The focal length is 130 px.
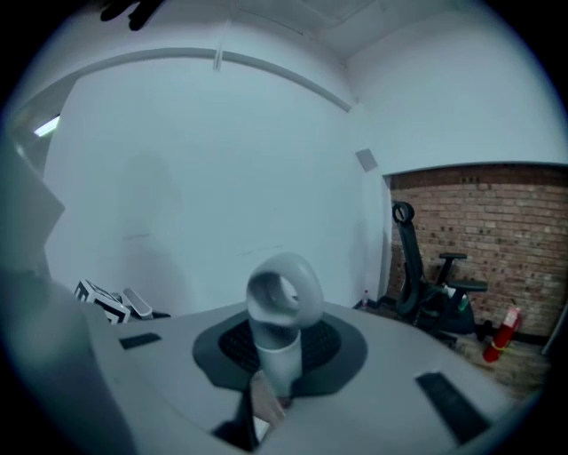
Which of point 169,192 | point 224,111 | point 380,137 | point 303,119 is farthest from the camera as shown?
point 380,137

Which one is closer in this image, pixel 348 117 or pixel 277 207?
pixel 277 207

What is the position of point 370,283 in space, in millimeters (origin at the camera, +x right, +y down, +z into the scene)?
(914, 590, 1231)

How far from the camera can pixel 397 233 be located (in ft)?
3.724

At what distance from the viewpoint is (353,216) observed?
3.556 ft

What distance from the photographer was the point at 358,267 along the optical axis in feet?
3.852

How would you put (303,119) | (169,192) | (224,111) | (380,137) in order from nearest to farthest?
(169,192)
(224,111)
(303,119)
(380,137)

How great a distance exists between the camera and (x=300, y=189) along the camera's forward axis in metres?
0.787

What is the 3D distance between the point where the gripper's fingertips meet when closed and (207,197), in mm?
582

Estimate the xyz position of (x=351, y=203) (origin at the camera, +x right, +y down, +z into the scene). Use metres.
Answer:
(0.558, -0.202, 1.056)

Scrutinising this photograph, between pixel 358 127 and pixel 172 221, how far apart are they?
1602mm

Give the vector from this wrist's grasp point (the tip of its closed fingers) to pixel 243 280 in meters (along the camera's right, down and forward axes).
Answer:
(-0.204, 0.215, 0.535)

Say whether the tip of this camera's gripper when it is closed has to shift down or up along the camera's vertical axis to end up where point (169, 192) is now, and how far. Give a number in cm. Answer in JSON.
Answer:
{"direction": "up", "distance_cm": 20.3}

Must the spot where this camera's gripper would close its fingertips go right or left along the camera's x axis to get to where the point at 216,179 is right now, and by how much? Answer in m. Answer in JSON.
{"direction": "left", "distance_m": 0.304}

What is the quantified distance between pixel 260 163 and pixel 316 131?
1.747 feet

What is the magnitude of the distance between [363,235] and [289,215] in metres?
0.860

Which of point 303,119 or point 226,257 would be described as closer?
point 226,257

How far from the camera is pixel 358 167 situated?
1.116 m

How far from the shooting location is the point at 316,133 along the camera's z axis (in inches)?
32.76

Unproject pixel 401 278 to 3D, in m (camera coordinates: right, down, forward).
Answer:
(1.237, 0.538, 1.104)

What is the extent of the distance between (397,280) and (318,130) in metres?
1.640

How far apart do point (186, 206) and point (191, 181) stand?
11.1cm

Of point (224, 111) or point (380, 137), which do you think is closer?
point (224, 111)

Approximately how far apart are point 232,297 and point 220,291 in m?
0.072

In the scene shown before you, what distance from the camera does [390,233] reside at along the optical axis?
1.184 meters

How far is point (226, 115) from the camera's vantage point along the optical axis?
0.533 m

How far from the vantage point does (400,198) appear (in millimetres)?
1061
